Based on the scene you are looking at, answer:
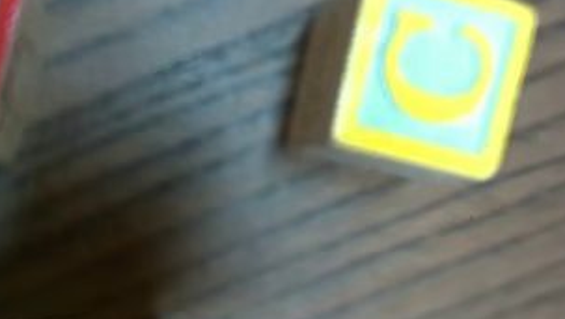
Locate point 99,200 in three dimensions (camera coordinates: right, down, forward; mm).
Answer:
(-38, 8, 122)

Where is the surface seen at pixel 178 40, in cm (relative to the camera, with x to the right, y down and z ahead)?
(-2.2, -2.4, 12.6)

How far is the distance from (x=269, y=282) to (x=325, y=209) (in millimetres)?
20

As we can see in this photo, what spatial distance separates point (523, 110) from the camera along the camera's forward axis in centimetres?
14.4

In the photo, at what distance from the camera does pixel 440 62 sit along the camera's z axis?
0.11 m

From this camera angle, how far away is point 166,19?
12.6cm

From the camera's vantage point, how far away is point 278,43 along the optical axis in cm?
13.1

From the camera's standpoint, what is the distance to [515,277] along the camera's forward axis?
144mm

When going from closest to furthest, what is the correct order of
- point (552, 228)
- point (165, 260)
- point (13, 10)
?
point (13, 10)
point (165, 260)
point (552, 228)

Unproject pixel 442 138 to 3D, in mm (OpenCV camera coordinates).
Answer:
(26, -3, 106)

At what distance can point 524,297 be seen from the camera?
0.14 metres

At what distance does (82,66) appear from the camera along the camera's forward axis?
122 millimetres

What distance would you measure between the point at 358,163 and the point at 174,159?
0.04 meters

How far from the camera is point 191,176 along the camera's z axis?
126 millimetres

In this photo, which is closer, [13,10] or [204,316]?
[13,10]

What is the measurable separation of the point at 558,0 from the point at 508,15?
0.150 ft

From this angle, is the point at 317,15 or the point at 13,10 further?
the point at 317,15

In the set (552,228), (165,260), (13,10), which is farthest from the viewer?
(552,228)

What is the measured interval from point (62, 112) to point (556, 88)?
0.356 ft

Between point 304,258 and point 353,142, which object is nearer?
point 353,142

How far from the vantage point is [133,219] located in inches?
4.86

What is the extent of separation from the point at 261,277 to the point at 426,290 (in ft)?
0.12
